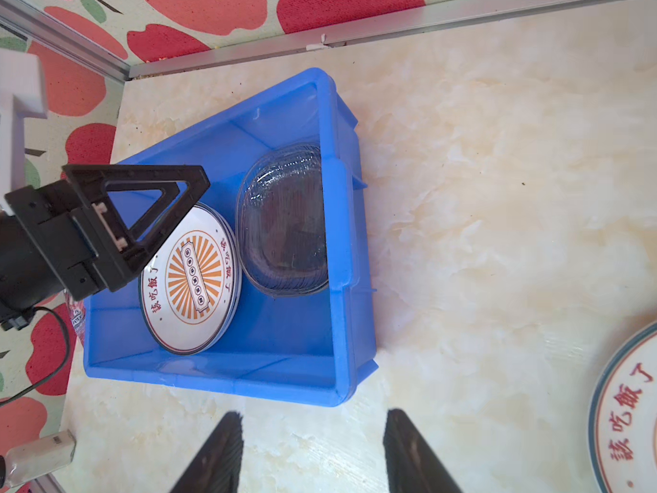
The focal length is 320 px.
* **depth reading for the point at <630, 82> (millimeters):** 246
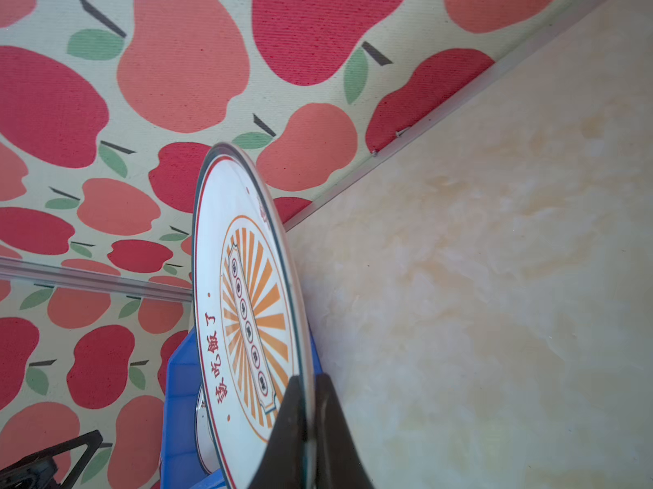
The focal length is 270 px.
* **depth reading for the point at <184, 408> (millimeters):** 549
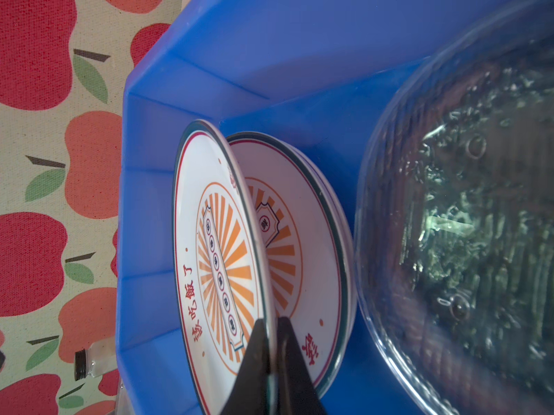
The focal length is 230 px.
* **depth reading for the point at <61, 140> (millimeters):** 363
